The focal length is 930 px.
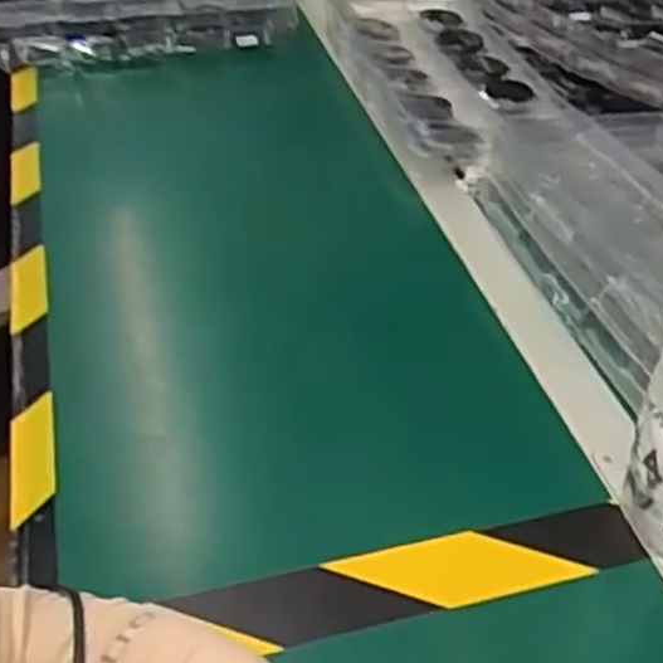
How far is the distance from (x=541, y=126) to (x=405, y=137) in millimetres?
107

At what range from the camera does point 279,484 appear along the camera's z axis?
80.9 centimetres

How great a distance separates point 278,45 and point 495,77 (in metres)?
0.213

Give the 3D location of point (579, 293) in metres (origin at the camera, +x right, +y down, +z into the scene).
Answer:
(0.156, -0.024, 0.580)

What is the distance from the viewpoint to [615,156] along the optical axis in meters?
0.664

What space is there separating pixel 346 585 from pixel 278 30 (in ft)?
1.995

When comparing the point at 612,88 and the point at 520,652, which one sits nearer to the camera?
the point at 520,652

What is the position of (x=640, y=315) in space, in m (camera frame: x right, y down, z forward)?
(0.180, -0.009, 0.533)

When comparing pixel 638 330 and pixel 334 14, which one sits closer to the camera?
pixel 638 330

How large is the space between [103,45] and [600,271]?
538 millimetres

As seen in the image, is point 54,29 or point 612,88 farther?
point 54,29

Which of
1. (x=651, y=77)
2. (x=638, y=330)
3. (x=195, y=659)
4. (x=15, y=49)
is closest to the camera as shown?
(x=195, y=659)

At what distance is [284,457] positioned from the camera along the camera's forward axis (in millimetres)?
814

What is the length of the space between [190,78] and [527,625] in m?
0.625

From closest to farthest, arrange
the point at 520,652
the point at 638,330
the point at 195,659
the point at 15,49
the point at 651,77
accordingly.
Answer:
the point at 195,659, the point at 520,652, the point at 638,330, the point at 651,77, the point at 15,49

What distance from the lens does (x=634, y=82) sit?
75.7 centimetres

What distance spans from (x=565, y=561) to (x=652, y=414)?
0.282 ft

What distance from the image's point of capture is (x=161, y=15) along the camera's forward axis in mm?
873

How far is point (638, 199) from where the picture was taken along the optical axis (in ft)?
2.019

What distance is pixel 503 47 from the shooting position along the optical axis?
2.852ft

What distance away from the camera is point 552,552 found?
464 mm

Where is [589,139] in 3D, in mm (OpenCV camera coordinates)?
(193, -144, 683)

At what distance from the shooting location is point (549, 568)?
0.458m
